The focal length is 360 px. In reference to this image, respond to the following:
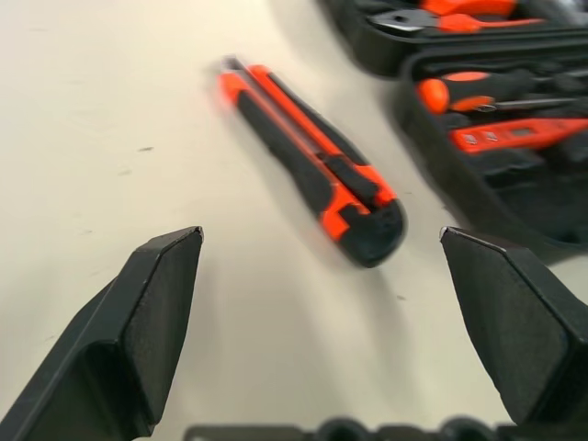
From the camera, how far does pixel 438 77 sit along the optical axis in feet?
0.703

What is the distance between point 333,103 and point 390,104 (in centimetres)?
3.5

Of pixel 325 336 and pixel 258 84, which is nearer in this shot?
pixel 325 336

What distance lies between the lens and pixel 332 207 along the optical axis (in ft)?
0.523

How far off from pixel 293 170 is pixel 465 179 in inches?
3.18

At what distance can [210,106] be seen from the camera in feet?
0.641

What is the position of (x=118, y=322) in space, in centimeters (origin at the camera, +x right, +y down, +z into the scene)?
(-2.9, 1.7, 6.0)

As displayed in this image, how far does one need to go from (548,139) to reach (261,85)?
0.530ft

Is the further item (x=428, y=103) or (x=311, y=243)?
(x=428, y=103)

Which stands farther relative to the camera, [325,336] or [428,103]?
[428,103]

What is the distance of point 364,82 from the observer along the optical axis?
0.730 ft

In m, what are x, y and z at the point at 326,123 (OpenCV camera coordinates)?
(0.017, -0.050, 0.188)

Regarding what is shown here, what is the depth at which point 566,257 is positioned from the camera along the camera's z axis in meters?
0.160

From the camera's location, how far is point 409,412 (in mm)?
127

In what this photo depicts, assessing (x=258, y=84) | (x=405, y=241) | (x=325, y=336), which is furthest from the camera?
(x=258, y=84)

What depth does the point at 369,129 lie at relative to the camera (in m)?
0.202

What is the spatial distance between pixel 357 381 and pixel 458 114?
148 mm

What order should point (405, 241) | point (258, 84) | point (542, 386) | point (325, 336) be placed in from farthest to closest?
point (258, 84) → point (405, 241) → point (325, 336) → point (542, 386)

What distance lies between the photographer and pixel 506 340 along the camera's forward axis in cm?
7.3

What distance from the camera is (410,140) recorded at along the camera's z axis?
0.199 meters

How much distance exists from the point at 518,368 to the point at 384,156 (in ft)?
0.456

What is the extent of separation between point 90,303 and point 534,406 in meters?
0.083

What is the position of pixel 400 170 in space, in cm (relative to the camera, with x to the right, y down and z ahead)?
(5.5, -2.6, 19.0)
